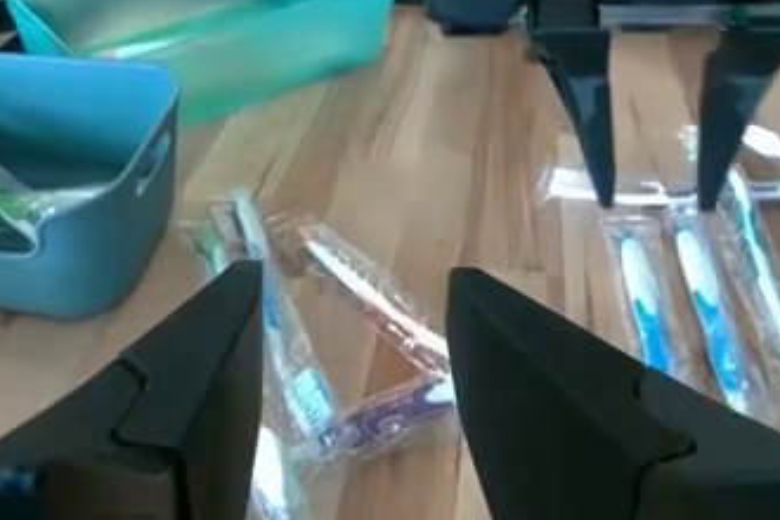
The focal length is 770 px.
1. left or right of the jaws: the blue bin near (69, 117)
Left
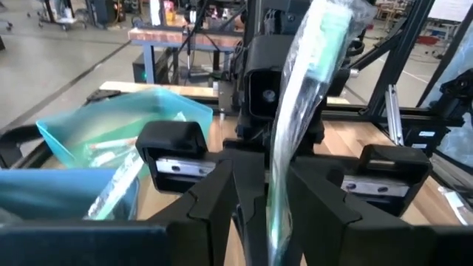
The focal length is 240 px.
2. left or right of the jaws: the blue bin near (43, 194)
Left
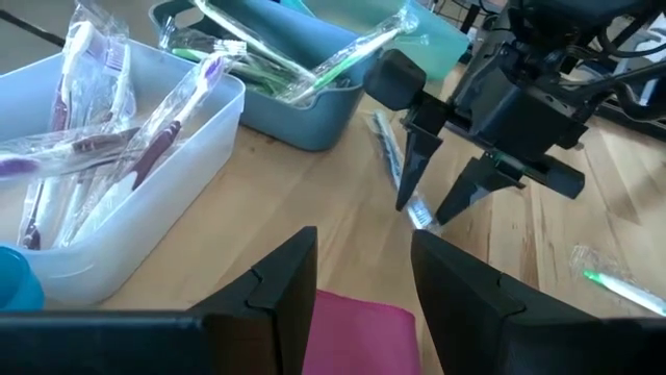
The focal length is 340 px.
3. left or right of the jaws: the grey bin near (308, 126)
Left
